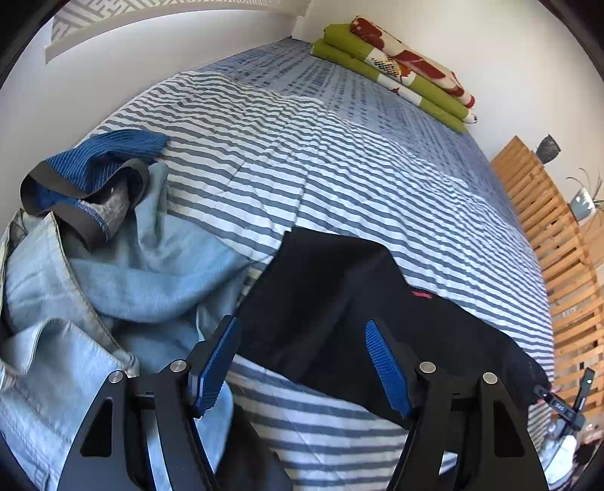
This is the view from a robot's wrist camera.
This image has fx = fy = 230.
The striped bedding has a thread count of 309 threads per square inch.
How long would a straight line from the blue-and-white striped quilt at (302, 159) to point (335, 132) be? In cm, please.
14.4cm
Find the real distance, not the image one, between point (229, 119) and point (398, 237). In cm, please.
37.0cm
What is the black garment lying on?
The black garment is lying on the striped bedding.
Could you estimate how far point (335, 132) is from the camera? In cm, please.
45.0cm
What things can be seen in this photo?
Bed, striped bedding, clothes, folded textiles, wooden slats, gripper
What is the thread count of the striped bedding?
The striped bedding has a thread count of 309 threads per square inch.
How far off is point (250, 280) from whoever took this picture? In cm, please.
25.0cm
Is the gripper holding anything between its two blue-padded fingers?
No, nothing between them
